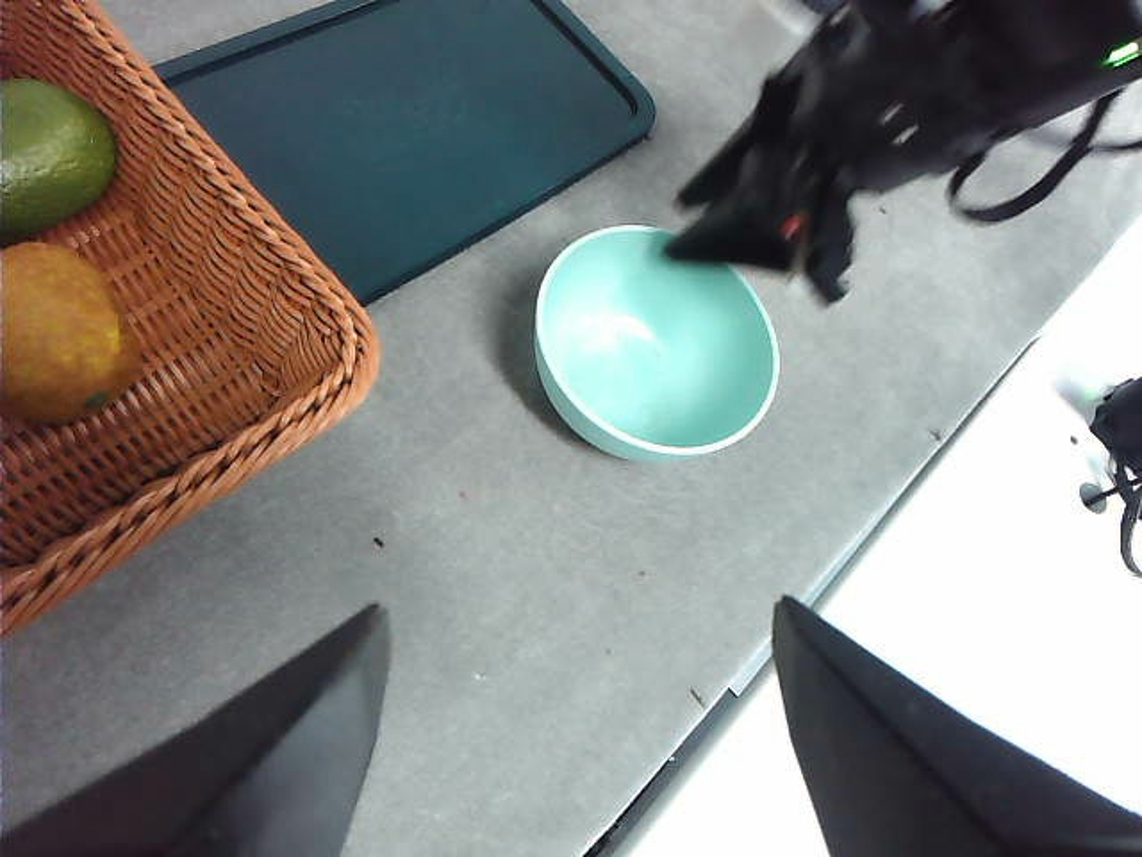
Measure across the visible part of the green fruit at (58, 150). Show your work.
True size ≈ 5.4 cm
Opposite edges: (58, 86), (58, 222)
Apparent size = 222 − 86 = 136 px
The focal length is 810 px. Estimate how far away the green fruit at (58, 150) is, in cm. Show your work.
Distance from the camera = focal length × true size ÷ apparent size = 810 × 5.4 ÷ 136 = 32.2 cm
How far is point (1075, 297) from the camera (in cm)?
55.9
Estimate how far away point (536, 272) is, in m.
0.437
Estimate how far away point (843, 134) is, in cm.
33.8
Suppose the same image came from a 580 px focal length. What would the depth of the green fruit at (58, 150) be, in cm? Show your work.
Distance from the camera = focal length × true size ÷ apparent size = 580 × 5.4 ÷ 136 = 23.0 cm
